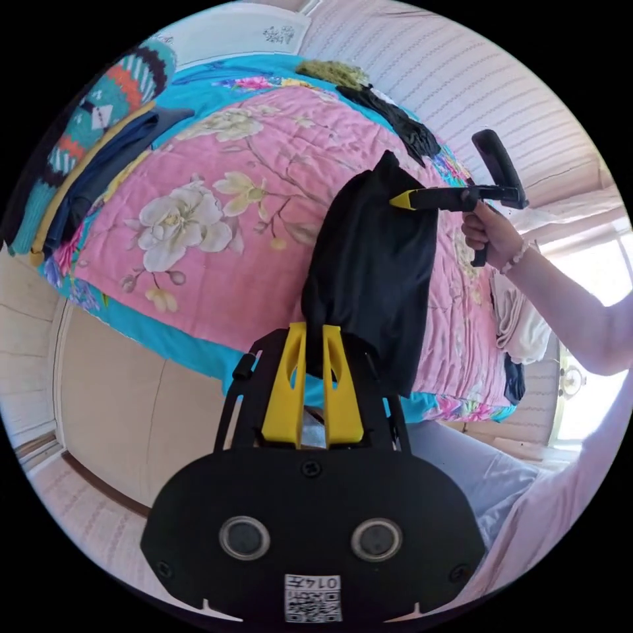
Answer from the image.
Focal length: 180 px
The point at (279, 204) has a depth from the camera of twenty-four centimetres.
From where the picture was taken, the point at (269, 249) is about twenty-three centimetres away.
Given the point at (242, 263) and the point at (353, 432), the farther one from the lens is the point at (242, 263).
From the viewpoint of this photo, the point at (424, 353) is thirty-four centimetres away.
Measured from the camera, the farther of the point at (173, 383) and the point at (310, 194) is the point at (173, 383).
Measured in 3D, the distance from the point at (173, 383) to the point at (242, 263) is seventy-six centimetres.
Taking depth into account, the point at (279, 204) and the point at (269, 249) are eight centimetres apart.
